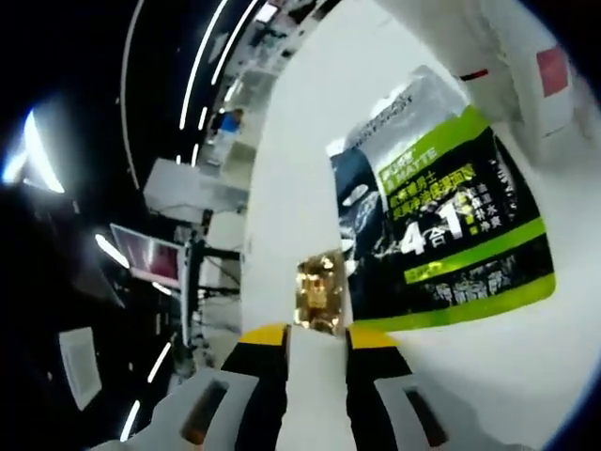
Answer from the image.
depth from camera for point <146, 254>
Maybe 0.423 metres.
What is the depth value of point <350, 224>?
Depth: 0.138 metres.
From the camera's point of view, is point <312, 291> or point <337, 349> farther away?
Point <312, 291> is deeper.
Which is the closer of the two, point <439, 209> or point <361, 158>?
Point <439, 209> is nearer the lens.
